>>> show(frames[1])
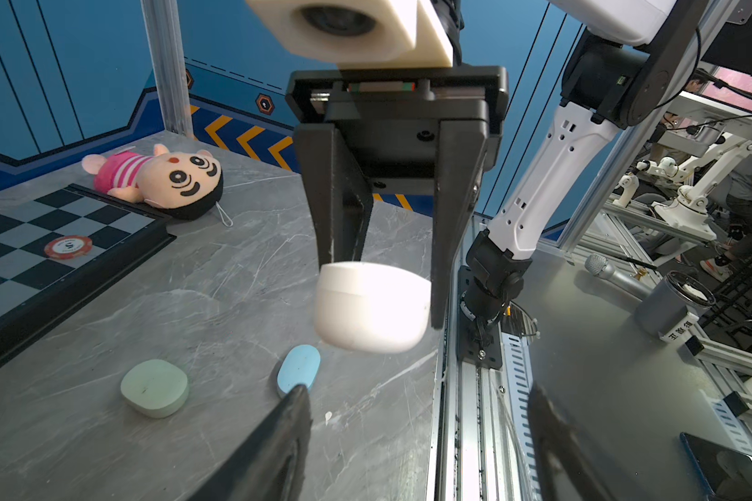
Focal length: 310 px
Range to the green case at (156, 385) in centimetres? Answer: 30.7 centimetres
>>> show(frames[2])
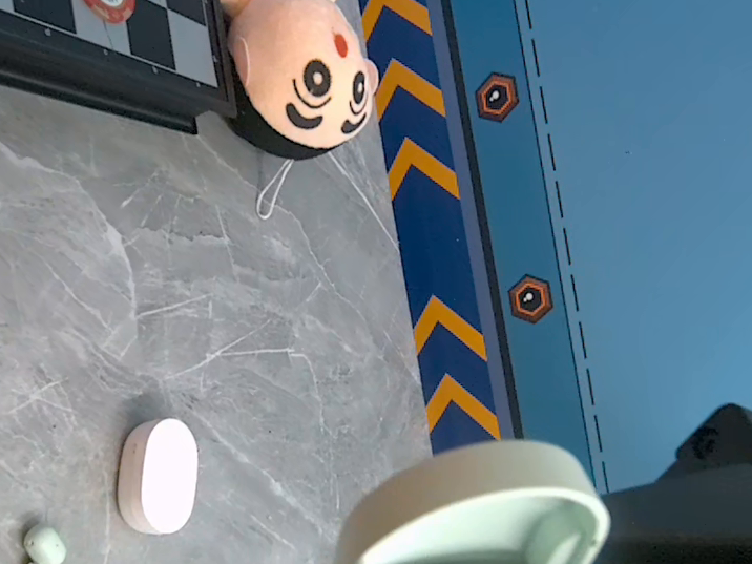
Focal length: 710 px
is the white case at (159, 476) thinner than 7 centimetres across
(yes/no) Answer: yes
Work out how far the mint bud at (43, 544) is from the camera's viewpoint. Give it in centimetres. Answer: 33.5 centimetres
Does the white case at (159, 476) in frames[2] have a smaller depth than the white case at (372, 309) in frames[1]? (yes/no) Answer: no
